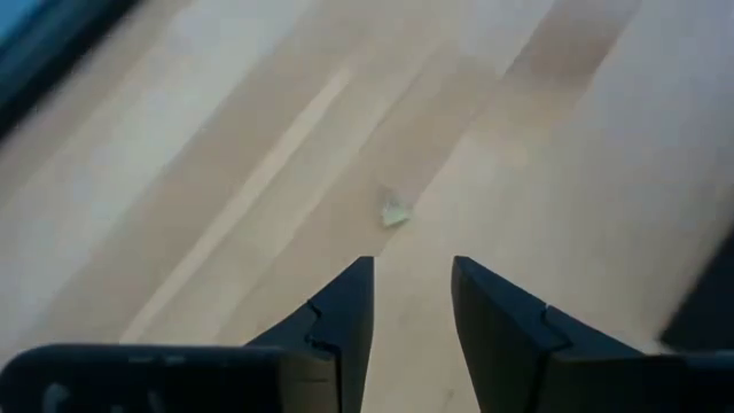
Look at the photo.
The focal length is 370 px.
Looking through the camera, the surface at (702,249) is about 212 mm away.
The distance from the camera to the surface at (157,310) is 209 mm.
From the surface at (40,197) to the surface at (211,228) it is 111 mm.
The surface at (382,153) has a depth from the camera of 231 mm.
Going straight from the surface at (702,249) to the surface at (157,310) covers 314 mm.
Measured point to point, the surface at (439,364) and the surface at (382,153) are 126 mm apart.
